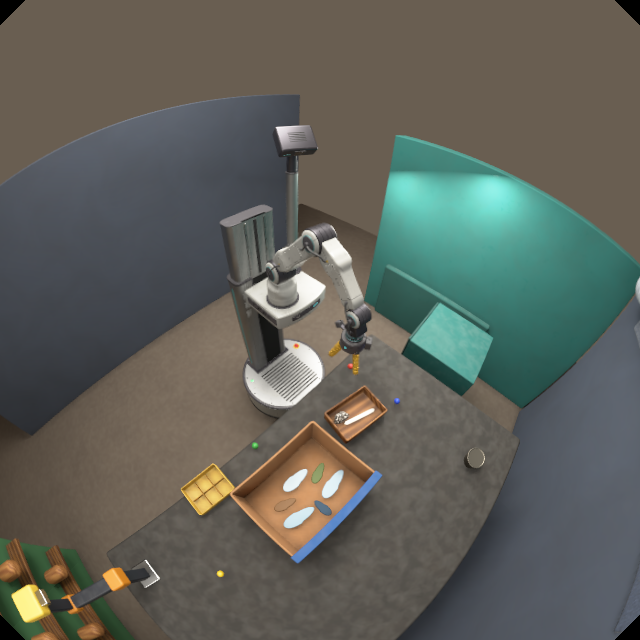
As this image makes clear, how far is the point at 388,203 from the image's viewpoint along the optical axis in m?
1.806

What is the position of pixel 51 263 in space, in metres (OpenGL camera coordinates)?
(-1.791, 0.377, -1.058)

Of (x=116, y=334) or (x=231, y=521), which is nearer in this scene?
(x=231, y=521)

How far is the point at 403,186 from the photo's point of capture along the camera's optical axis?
5.368ft

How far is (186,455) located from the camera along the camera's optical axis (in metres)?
1.498

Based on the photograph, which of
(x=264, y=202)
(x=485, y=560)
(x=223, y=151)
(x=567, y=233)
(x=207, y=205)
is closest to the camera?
(x=485, y=560)

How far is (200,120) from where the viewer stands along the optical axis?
53.45 inches

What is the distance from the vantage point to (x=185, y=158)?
1.474 m

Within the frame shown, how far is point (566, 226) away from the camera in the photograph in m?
0.964

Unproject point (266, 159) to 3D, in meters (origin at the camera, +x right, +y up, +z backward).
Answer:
(-0.477, 1.430, -2.002)

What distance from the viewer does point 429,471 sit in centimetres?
87.4

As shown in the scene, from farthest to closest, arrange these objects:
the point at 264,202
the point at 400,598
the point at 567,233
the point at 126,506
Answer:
1. the point at 264,202
2. the point at 126,506
3. the point at 567,233
4. the point at 400,598

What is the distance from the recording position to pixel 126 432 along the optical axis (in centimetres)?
152.3

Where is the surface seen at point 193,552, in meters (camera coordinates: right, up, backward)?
(-0.460, -0.846, -0.606)

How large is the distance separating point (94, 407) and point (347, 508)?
227.0 cm

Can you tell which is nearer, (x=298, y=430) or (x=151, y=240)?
(x=298, y=430)

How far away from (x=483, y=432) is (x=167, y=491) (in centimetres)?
193.0

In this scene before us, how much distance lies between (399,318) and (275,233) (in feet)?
5.028

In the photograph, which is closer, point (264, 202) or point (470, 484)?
point (470, 484)

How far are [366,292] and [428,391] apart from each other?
1.513 meters

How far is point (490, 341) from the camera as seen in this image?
141.3 cm

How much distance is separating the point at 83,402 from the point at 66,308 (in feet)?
3.052

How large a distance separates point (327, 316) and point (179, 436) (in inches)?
64.72
